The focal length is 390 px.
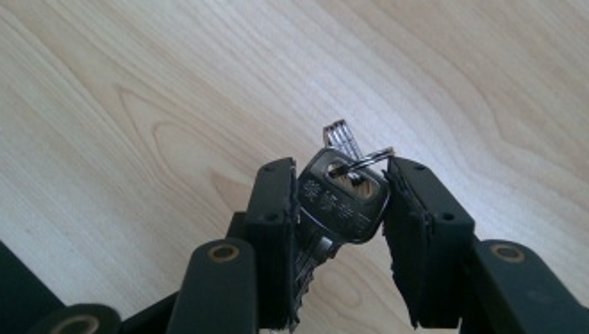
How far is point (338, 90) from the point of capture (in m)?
0.212

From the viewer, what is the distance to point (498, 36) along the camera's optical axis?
21.4 cm

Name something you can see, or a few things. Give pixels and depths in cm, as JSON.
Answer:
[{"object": "wooden table", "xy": [502, 68], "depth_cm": 21.2}, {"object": "silver key", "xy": [341, 204], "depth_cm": 9.3}]

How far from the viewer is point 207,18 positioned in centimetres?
21.8

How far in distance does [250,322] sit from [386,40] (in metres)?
0.193

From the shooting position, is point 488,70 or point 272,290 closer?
point 272,290

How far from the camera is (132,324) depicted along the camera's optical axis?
0.063 m

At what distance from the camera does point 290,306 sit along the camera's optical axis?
80 millimetres

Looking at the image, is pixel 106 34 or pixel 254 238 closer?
pixel 254 238

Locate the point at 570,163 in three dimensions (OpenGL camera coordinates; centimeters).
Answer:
(15.2, 0.2, -20.6)

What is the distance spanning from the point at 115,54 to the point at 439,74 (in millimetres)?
180

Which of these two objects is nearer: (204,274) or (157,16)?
(204,274)

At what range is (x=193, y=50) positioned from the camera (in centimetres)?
21.6

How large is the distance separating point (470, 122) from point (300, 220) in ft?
0.504

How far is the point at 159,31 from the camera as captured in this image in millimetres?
218

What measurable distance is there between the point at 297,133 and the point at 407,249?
13.3 centimetres

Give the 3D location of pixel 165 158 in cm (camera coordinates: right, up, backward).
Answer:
(-6.9, 0.5, -21.1)

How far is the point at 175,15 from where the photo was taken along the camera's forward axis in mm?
219
